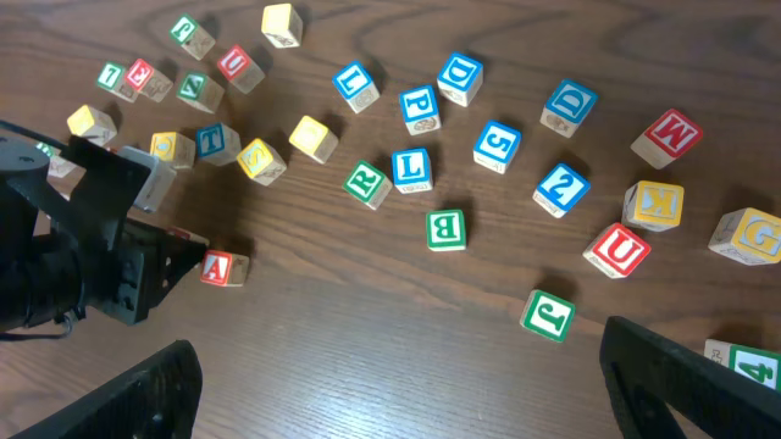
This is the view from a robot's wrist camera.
### From the camera's viewpoint, should the cube at (563, 188) be moved left or right to close the sideways gap to the block at (747, 235)?
right

### Going by the picture, should the cube at (563, 188) be shifted right or left to make it more off-centre?
right

### Should a hand pushing the block at (747, 235) toward the gripper rest on its left side, camera's view?
no

